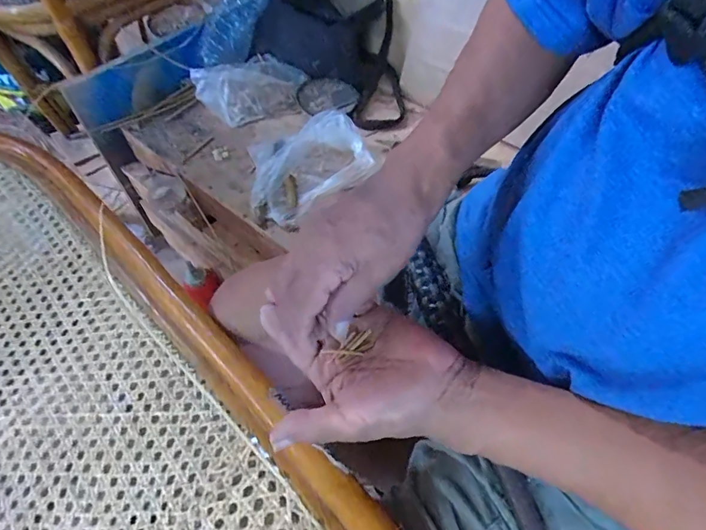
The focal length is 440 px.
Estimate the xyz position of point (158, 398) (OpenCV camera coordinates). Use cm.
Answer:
(-16.4, 11.3, 37.1)

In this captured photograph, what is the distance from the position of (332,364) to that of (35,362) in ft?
1.02

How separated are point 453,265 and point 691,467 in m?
0.20

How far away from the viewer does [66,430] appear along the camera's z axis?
1.251 feet

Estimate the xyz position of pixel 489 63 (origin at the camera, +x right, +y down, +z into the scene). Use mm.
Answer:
(98, -144, 309)

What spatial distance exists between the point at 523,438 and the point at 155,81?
29.93 inches

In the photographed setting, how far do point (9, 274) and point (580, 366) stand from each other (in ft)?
1.81

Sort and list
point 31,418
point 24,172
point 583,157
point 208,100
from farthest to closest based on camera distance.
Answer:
1. point 208,100
2. point 24,172
3. point 31,418
4. point 583,157

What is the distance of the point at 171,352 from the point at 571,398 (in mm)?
319

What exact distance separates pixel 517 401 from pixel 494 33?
0.26 meters

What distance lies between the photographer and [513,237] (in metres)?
0.29

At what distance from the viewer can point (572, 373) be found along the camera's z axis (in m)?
0.26

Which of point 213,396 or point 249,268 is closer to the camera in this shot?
point 213,396

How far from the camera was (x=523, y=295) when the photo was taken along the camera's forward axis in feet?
0.91

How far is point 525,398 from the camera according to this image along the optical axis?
26.4 centimetres

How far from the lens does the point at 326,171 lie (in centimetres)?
64.6

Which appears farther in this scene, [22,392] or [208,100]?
[208,100]

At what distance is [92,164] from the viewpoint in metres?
1.12

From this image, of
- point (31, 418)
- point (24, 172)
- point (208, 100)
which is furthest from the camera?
point (208, 100)

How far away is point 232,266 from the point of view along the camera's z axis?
0.67 meters

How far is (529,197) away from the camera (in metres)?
0.28

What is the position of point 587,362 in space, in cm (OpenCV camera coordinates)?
(13.5, 5.6, 24.7)

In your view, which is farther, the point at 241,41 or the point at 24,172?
the point at 241,41
